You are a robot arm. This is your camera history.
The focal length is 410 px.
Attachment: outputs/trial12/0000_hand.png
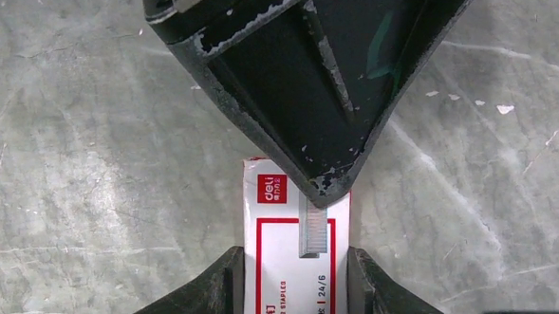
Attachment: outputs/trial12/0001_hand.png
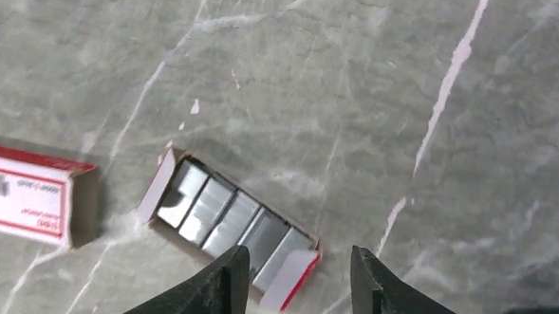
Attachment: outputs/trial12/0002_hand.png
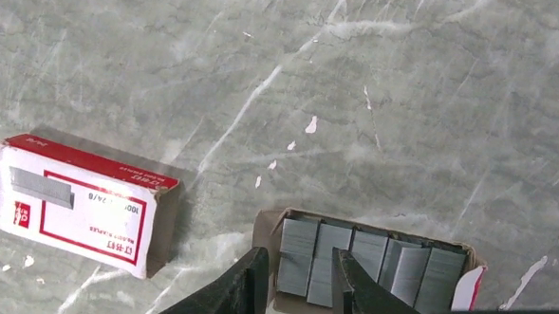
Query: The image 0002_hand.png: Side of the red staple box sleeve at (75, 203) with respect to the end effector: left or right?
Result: Left, I think.
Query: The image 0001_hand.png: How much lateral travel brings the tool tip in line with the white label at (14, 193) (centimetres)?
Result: I'd say 13cm left.
